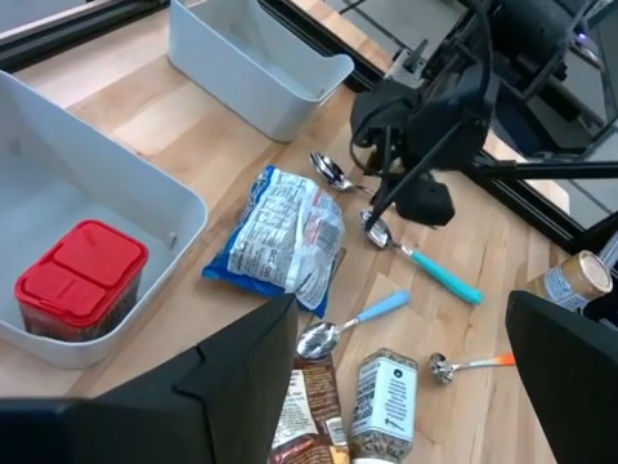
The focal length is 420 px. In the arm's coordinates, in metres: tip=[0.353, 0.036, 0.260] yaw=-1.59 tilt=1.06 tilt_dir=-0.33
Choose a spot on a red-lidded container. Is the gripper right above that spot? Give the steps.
Red-lidded container: at (76, 289)
Spot straight below the gripper: (197, 455)
Gap right in the image: about -0.102 m
Gap up in the image: about 0.069 m
Image right, in the arm's axes = (cos(yaw), sin(yaw)) = (cos(-1.59), sin(-1.59)) = (-0.019, -1.000)
Image up, in the arm's axes = (-sin(yaw), cos(yaw)) = (1.000, -0.019)
Move = gap right * image right + gap up * image up = -0.102 * (-0.019, -1.000) + 0.069 * (1.000, -0.019) = (0.071, 0.101) m
Target = tip + move = (0.353, 0.036) + (0.071, 0.101) = (0.424, 0.137) m
Length of the move = sqrt(0.071^2 + 0.101^2) = 0.123 m
Lined up (within 0.02 m)? 0.123 >= 0.02, so no
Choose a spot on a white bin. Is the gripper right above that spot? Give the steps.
White bin: at (43, 175)
Spot straight below the gripper: (197, 455)
Gap right in the image: about -0.174 m
Gap up in the image: about 0.195 m
Image right, in the arm's axes = (cos(yaw), sin(yaw)) = (cos(-1.59), sin(-1.59)) = (-0.019, -1.000)
Image up, in the arm's axes = (-sin(yaw), cos(yaw)) = (1.000, -0.019)
Move = gap right * image right + gap up * image up = -0.174 * (-0.019, -1.000) + 0.195 * (1.000, -0.019) = (0.198, 0.170) m
Target = tip + move = (0.353, 0.036) + (0.198, 0.170) = (0.551, 0.206) m
Length of the move = sqrt(0.198^2 + 0.170^2) = 0.261 m
Lined up (within 0.02 m)? 0.261 >= 0.02, so no
